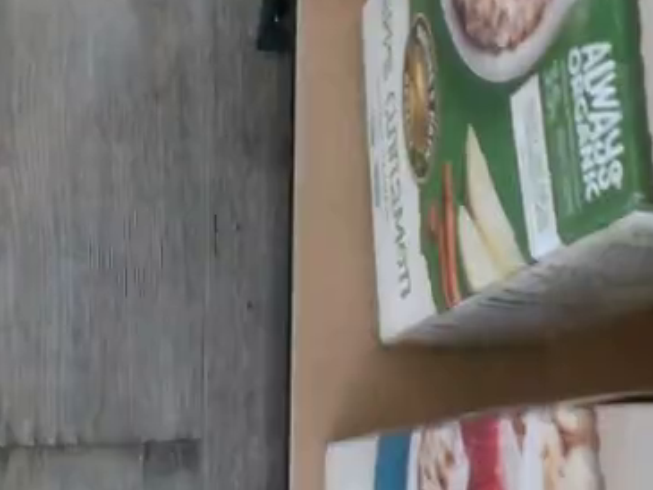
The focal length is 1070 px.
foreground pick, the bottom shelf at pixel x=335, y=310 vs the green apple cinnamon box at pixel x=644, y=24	The green apple cinnamon box
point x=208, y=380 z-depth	0.446 m
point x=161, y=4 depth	0.481 m
